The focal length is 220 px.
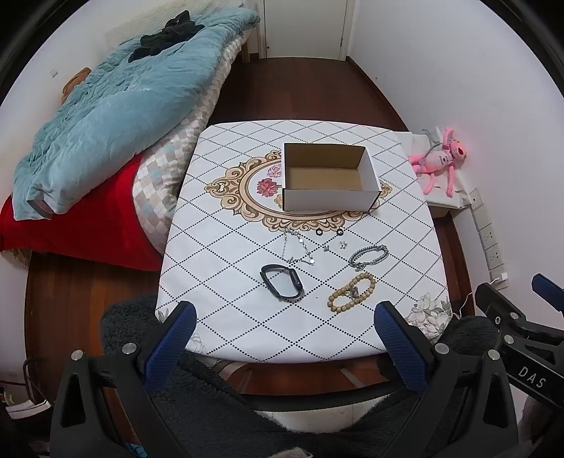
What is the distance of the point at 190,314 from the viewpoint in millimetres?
98

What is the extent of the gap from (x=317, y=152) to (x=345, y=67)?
205.0 centimetres

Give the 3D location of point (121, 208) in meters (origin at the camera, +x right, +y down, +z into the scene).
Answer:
(-0.377, -0.073, 0.395)

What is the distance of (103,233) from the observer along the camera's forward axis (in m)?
0.453

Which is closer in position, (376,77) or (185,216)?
(185,216)

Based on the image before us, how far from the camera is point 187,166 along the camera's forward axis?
519mm

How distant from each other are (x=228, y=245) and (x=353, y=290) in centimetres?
23.7

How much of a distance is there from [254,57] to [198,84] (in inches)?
72.23

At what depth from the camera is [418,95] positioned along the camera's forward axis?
86.6cm

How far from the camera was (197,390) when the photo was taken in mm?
236

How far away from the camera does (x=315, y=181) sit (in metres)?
0.444

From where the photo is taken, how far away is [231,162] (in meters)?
0.468

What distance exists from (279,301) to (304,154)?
29.5 centimetres

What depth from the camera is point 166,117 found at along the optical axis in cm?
43.6

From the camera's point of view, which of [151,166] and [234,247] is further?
[151,166]

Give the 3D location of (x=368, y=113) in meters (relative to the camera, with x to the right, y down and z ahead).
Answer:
(0.601, -0.889, 1.258)

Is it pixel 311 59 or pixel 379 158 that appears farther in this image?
pixel 311 59
